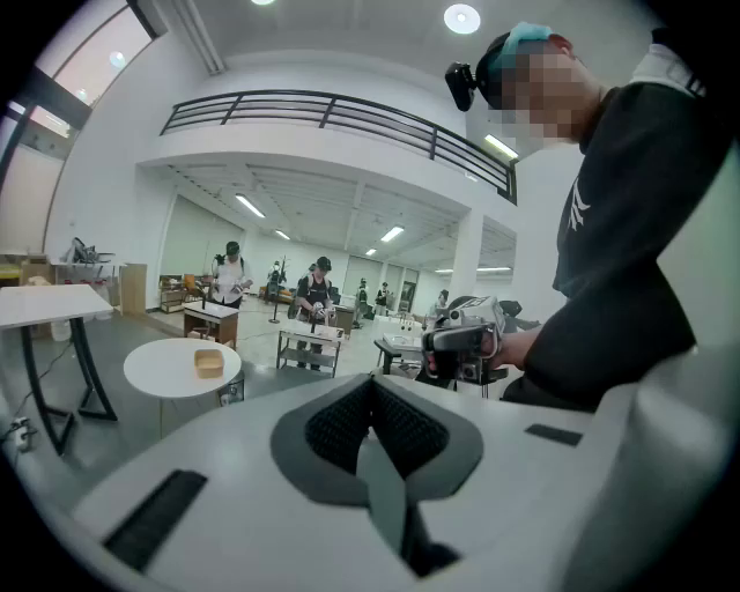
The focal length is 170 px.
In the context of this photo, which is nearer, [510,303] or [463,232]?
[510,303]

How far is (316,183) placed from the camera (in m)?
2.50

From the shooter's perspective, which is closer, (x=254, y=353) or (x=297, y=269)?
(x=254, y=353)

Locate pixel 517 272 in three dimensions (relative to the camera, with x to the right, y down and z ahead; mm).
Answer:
(2151, -313, 2084)

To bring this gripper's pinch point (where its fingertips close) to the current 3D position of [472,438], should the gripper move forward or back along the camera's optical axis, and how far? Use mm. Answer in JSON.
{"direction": "back", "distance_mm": 68}

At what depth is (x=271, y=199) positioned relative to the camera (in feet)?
10.66

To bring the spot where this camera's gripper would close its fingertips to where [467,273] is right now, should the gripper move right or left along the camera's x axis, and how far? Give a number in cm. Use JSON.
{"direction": "right", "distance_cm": 119.6}

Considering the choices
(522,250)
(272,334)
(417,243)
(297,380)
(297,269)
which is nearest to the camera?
(297,380)

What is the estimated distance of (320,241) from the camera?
5.38 metres

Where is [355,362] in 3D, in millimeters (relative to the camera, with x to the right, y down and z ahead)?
(-227, 1141, 2774)

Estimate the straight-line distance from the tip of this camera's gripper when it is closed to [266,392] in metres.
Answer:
1.72

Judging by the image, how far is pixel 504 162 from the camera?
222.0 cm

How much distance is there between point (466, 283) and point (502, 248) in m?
2.40

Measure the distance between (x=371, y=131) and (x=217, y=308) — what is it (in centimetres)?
301.2

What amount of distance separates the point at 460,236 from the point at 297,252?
444.1 centimetres

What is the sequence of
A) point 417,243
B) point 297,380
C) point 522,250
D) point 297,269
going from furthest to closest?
point 297,269
point 417,243
point 522,250
point 297,380

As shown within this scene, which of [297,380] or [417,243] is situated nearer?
[297,380]

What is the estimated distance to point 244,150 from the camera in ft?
4.64

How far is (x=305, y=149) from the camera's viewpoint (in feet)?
5.06

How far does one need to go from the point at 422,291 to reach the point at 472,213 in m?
3.00

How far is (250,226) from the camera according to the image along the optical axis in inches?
183.72

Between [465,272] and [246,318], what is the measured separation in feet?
15.13

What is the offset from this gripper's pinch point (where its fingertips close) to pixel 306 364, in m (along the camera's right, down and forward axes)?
(-0.905, 0.973, 2.228)

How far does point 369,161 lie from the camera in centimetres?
166.2

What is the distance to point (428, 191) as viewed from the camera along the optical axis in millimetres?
1823

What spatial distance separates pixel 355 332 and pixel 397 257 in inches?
90.64

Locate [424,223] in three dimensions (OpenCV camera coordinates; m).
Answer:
(1.096, -1.384, 3.219)
